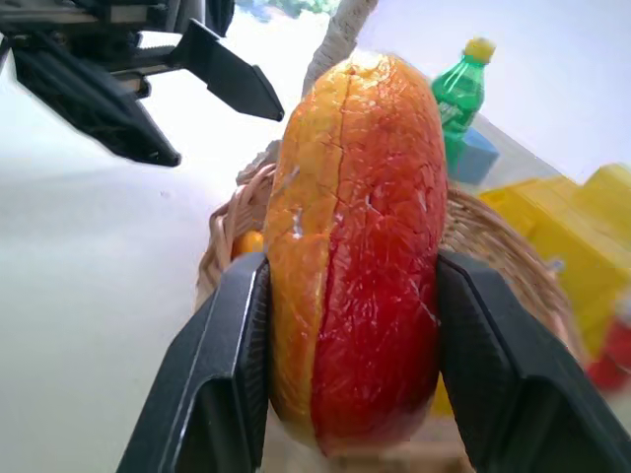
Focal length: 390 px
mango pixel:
(355, 247)
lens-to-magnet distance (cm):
not in frame
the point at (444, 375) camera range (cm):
7.8
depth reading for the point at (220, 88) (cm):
21.6
